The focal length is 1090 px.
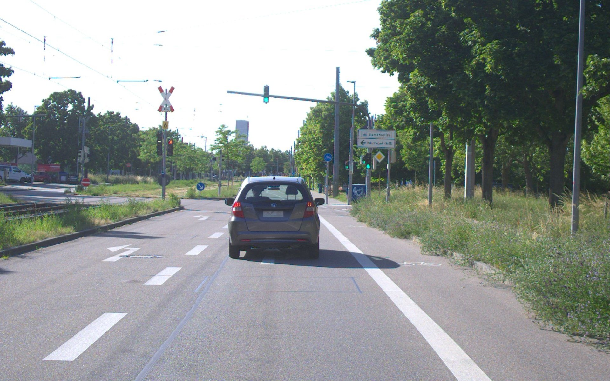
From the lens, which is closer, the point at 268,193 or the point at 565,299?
the point at 565,299

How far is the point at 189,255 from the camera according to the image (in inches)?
807

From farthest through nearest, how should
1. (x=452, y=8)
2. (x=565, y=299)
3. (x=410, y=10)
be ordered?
(x=410, y=10) > (x=452, y=8) > (x=565, y=299)

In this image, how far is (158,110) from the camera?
5168cm

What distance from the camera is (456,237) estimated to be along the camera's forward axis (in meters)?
20.7

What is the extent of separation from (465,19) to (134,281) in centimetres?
2126

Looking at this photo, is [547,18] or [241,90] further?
[241,90]

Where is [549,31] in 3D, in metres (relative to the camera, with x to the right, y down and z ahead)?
(7.33, -4.57, 32.29)

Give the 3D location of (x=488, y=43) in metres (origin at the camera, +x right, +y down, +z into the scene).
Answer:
(5.48, -4.21, 32.18)

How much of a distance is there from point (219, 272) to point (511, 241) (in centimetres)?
496

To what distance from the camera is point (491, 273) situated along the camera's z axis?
56.6ft

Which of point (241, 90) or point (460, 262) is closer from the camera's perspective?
point (460, 262)

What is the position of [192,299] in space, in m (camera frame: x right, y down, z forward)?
(-1.35, 1.37, 13.30)

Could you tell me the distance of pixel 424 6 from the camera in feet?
120

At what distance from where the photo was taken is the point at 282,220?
1900 centimetres

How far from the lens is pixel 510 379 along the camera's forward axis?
8.29 m

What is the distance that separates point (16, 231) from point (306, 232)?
5.57m

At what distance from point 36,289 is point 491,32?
2110cm

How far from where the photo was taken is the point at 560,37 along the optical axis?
30500 mm

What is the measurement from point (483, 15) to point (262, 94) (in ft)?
70.1

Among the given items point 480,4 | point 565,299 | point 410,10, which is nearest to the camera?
point 565,299

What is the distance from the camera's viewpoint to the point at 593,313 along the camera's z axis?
997 cm

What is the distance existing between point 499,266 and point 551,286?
3.38 meters
